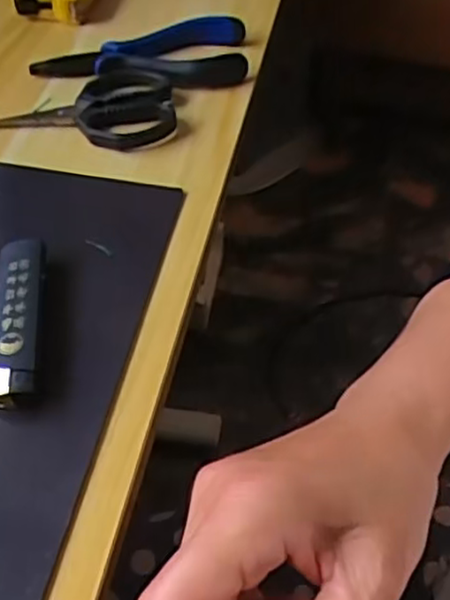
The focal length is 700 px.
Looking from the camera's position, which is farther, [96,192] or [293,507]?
[96,192]

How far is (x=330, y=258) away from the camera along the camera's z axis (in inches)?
57.70

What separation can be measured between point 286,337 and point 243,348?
0.274 ft

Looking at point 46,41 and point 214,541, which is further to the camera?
point 46,41

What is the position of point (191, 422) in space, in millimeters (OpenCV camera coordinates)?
(-55, 201, 1143)

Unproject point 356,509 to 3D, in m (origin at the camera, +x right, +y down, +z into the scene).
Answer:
(0.043, 0.069, 0.233)

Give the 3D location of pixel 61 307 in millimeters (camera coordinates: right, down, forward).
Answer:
(-68, 3, 286)

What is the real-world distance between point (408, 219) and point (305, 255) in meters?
0.253

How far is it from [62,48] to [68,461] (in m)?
0.304

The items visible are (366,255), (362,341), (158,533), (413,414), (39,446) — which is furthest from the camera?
(366,255)

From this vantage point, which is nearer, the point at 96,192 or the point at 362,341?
the point at 96,192

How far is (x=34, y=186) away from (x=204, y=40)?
15.1cm

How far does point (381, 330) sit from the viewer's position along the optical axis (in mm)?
1338

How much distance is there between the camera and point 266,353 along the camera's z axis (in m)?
1.302

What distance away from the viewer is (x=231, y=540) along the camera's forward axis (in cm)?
21.6

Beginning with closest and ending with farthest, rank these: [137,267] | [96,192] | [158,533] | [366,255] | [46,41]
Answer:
[137,267]
[96,192]
[46,41]
[158,533]
[366,255]

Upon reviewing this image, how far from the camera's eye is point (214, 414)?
1.173 m

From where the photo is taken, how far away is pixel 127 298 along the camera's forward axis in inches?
11.71

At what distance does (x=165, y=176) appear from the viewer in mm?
344

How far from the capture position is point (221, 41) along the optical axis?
0.423 m

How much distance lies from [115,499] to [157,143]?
0.640 ft

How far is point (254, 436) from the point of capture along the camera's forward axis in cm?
121.1

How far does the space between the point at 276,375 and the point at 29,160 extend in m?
0.978
